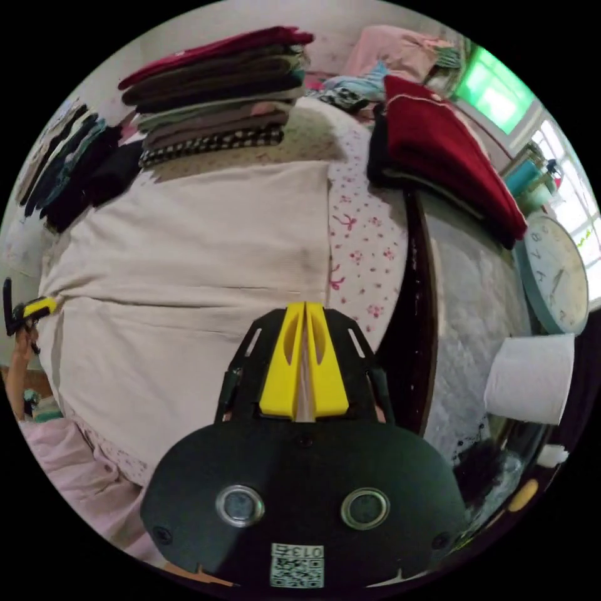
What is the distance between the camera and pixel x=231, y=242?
0.289 meters

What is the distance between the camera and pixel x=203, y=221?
0.297 meters

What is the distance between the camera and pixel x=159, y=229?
0.292 meters

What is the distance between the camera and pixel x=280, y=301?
0.272 meters

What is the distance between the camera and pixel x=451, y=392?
0.208 meters

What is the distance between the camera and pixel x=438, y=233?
0.260 meters

